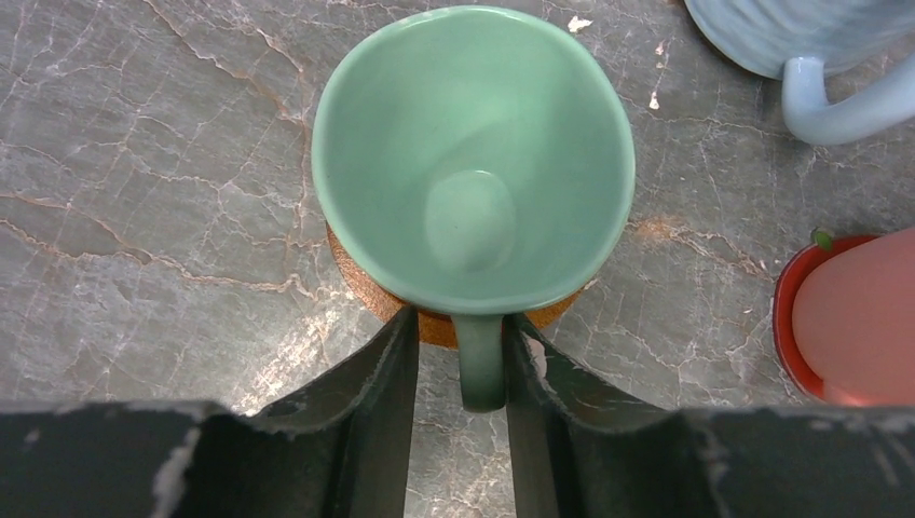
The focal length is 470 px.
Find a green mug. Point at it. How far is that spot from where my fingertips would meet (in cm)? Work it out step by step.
Where the fingertips would meet: at (458, 319), depth ≈ 14.9 cm
Green mug: at (475, 153), depth ≈ 17.0 cm
Ahead = object depth - fingertip depth = 17.0 - 14.9 = 2.1 cm
Right of the fingertips ≈ 0.6 cm
Down from the fingertips ≈ -5.7 cm
Distance = √(ahead² + right² + down²) = √(2.1² + 0.6² + (-5.7)²) = 6.1 cm
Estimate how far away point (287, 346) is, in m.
0.181
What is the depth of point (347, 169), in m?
0.133
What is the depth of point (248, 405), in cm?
17.8
